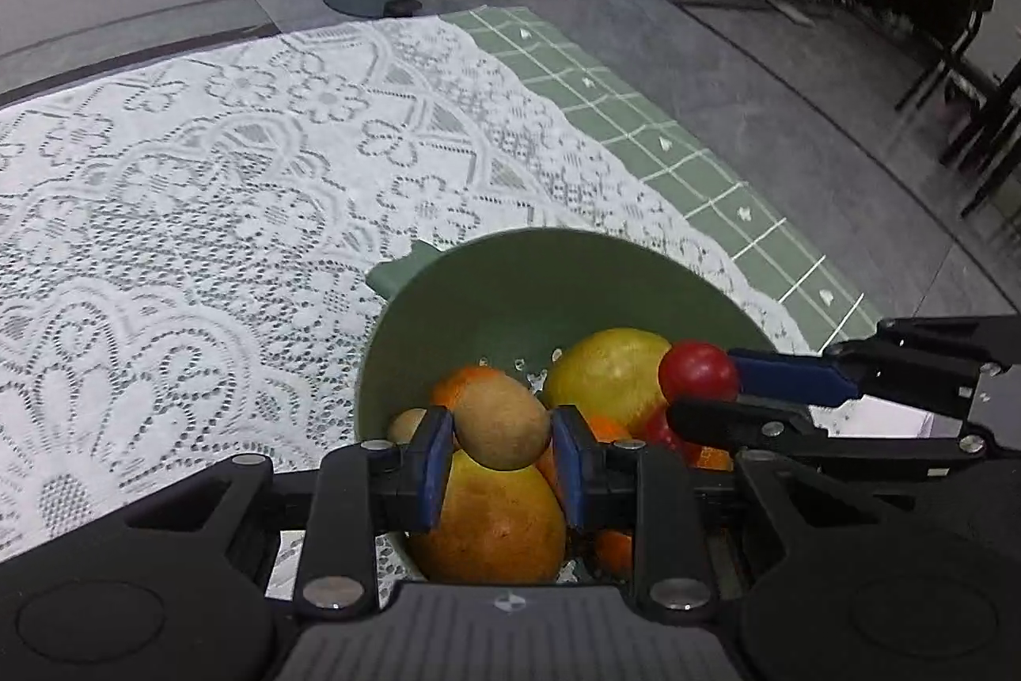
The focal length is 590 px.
how wide the brown fruit at 499,421 is? -> About 2.6 cm.
Determine the distance from the brown fruit at 499,421 to the round red cherry tomato at 692,367. -> Roughly 9.1 cm in a straight line.
